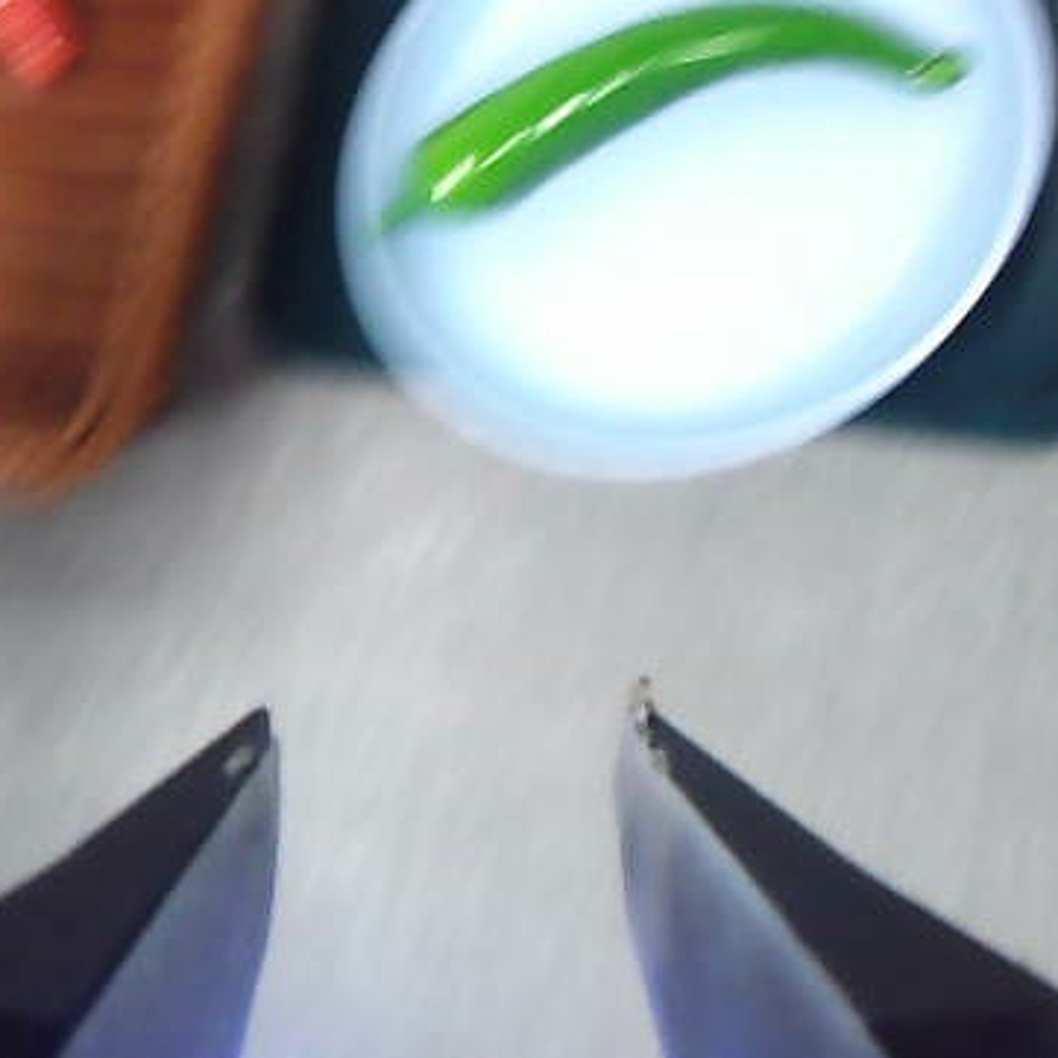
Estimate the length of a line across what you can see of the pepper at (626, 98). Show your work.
Physical size ~ 14.0 cm
Edge pixels: (415, 153), (889, 30)
Size in the image = sqrt((889 - 415)**2 + (153 - 30)**2) = 490 px
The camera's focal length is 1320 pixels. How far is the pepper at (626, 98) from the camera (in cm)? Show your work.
Distance from the camera = focal length * physical size / size in the image = 1320 * 14.0 / 490 = 37.7 cm
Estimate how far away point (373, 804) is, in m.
0.40
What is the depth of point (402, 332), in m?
0.40
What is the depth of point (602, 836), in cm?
37.6
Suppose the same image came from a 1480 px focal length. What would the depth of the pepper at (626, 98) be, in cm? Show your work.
Distance from the camera = focal length * physical size / size in the image = 1480 * 14.0 / 490 = 42.3 cm
